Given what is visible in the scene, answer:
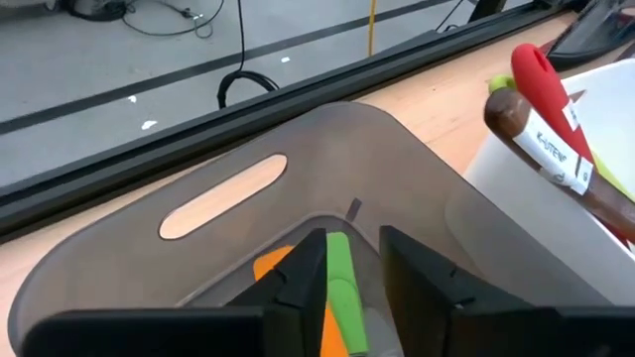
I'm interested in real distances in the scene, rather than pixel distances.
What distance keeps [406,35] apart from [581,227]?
199.1cm

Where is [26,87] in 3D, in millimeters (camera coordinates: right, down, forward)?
(-1235, -396, 1336)

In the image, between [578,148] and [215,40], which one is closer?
[578,148]

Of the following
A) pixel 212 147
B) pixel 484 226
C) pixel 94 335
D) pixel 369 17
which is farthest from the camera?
pixel 369 17

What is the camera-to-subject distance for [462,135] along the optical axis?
0.243 metres

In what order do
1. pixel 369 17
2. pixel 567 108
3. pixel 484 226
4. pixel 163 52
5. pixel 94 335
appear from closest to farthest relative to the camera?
pixel 94 335 → pixel 567 108 → pixel 484 226 → pixel 163 52 → pixel 369 17

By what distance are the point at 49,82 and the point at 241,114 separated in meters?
1.652

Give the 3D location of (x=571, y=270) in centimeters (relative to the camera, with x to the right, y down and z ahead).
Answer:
(10.3, 3.6, 13.1)

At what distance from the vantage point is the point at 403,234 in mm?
98

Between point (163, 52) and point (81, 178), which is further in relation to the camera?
point (163, 52)

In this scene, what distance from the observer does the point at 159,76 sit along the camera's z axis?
4.758ft

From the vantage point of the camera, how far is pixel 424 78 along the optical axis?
276 mm

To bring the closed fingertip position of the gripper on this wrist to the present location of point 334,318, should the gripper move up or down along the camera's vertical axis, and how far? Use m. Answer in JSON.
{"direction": "down", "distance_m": 0.043}

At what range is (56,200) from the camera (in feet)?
0.540

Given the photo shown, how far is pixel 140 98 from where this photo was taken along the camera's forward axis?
1.364 metres

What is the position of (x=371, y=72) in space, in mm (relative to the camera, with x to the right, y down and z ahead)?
(39, -84, 247)

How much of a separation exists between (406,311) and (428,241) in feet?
0.357

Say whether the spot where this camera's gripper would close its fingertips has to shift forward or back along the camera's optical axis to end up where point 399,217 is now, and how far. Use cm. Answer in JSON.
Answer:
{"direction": "forward", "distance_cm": 7.5}

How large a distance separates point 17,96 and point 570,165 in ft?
5.970

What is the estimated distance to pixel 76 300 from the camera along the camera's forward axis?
14.8cm

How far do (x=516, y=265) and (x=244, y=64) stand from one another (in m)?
1.596

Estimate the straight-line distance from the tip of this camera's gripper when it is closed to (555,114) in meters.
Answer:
0.086

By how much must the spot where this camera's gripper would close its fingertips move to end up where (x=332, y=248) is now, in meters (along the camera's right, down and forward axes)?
(-0.004, 0.015, 0.056)

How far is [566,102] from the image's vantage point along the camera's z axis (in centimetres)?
11.5

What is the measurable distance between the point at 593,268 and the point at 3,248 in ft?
0.883

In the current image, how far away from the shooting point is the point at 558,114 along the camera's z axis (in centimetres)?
11.4

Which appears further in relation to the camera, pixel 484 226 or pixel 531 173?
pixel 484 226
